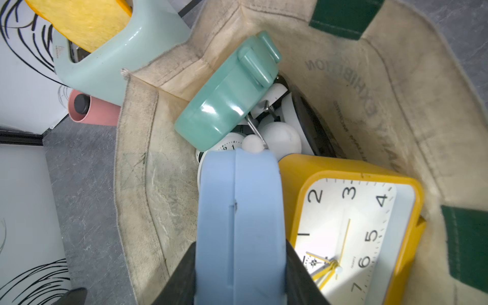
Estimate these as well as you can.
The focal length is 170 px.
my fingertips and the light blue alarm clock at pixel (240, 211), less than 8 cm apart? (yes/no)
Yes.
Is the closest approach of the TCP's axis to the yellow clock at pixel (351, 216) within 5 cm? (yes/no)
No.
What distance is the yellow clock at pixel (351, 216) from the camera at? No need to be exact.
12 cm.
